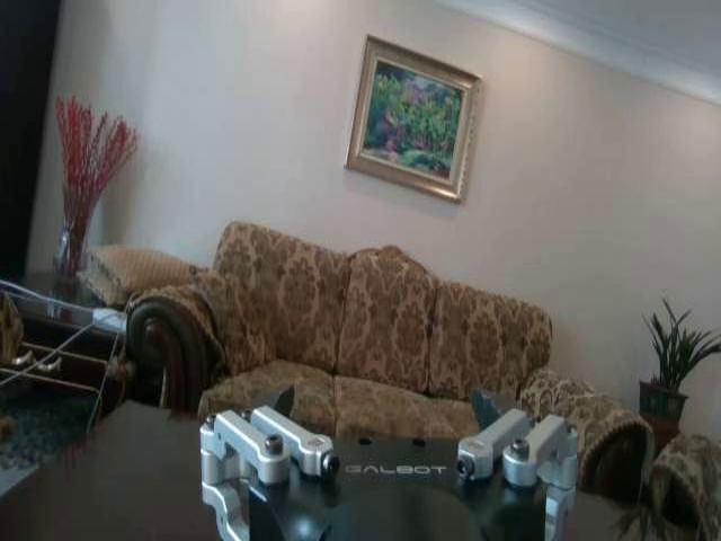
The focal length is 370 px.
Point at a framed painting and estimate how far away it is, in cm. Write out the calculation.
Position in the image: (412, 118)
Edge pixels: (355, 108), (476, 130)
Span in the image = sqrt((476 - 355)^2 + (130 - 108)^2) = 123 px
Actual span: about 81.0 cm
Depth = focal length * actual span / span in the image = 370 * 81.0 / 123 = 243.7 cm
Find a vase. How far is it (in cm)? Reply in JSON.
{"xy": [69, 255], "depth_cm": 197.0}
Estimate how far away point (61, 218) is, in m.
2.170
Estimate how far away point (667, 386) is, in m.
2.434
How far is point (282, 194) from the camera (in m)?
2.310
